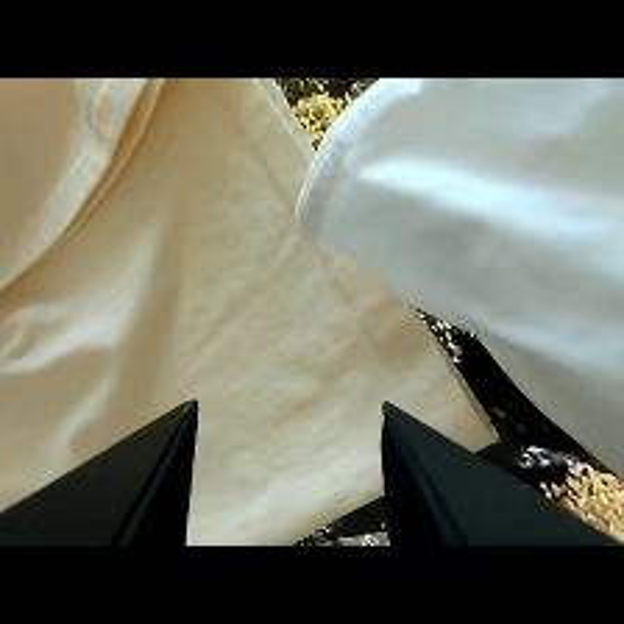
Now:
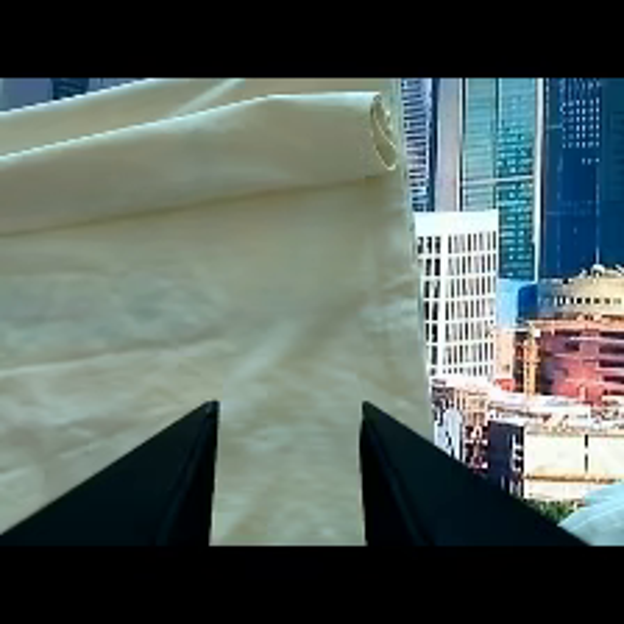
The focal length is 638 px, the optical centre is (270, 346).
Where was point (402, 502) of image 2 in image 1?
on the gripper
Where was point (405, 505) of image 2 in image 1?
on the gripper
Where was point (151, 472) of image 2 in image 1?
on the gripper
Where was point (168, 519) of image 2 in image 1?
on the gripper
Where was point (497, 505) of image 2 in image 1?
on the gripper
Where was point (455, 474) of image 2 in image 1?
on the gripper
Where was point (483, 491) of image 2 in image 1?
on the gripper
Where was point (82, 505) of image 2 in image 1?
on the gripper
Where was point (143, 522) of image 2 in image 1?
on the gripper
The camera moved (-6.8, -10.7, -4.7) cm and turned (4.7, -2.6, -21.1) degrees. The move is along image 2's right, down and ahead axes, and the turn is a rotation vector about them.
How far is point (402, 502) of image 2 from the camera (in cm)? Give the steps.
In image 1: it moves with the camera, so can't triangulate
Estimated depth ≈ 12.5 cm
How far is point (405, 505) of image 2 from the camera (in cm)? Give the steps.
In image 1: it moves with the camera, so can't triangulate
Estimated depth ≈ 12.4 cm
